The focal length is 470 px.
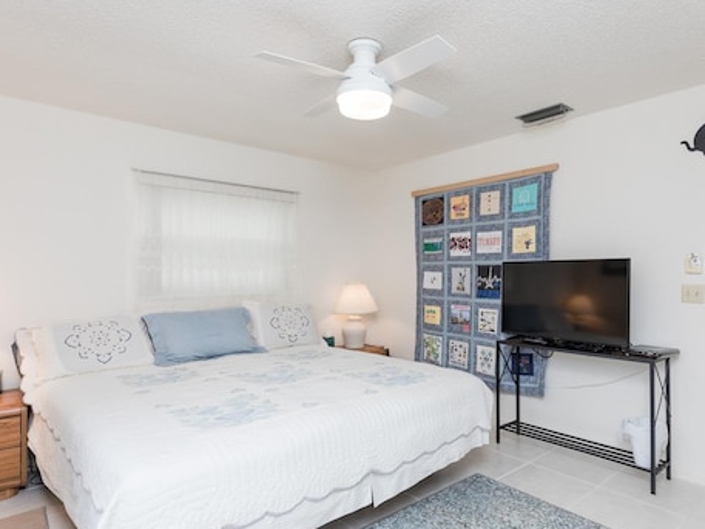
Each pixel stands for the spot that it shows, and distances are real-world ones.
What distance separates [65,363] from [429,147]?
3146 mm

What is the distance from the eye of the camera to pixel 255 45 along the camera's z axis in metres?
2.39

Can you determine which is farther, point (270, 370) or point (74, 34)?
point (270, 370)

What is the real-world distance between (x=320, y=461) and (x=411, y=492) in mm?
984

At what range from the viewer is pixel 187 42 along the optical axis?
7.81 ft

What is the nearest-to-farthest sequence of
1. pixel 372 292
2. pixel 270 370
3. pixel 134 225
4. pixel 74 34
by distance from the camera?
pixel 74 34 → pixel 270 370 → pixel 134 225 → pixel 372 292

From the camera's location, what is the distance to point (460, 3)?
1988 mm

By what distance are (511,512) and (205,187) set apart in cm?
323

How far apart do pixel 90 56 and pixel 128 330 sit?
1.69m

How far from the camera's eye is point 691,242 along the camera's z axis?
8.98 feet

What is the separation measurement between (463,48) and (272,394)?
1.99 metres

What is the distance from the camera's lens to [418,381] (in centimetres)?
263

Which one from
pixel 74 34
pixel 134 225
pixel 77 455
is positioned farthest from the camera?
pixel 134 225

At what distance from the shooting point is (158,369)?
3.10 metres

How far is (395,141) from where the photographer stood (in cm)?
398

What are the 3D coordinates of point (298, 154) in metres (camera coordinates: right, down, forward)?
(-0.49, -1.02, 4.48)

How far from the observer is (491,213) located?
3840mm

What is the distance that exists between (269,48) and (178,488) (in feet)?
6.61

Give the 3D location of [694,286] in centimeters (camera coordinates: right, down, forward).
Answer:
(209, 13, 271)

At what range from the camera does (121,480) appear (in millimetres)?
1584

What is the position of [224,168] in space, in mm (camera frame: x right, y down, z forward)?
(-1069, -801, 4090)

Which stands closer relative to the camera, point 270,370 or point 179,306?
point 270,370

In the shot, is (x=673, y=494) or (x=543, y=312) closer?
(x=673, y=494)
